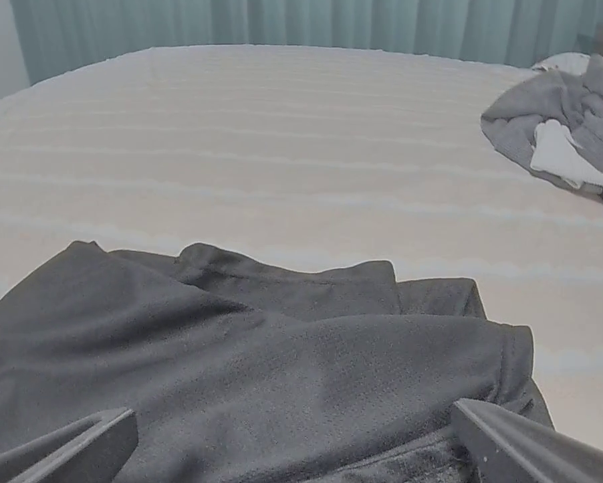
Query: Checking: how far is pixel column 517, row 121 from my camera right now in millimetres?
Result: Estimated at 401 mm.
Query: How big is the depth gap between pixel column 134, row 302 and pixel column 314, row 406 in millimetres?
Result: Pixel column 134, row 302 is 30 mm farther back.
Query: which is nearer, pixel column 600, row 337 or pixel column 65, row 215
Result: Pixel column 600, row 337 is closest.
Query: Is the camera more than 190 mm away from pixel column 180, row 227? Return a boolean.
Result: true
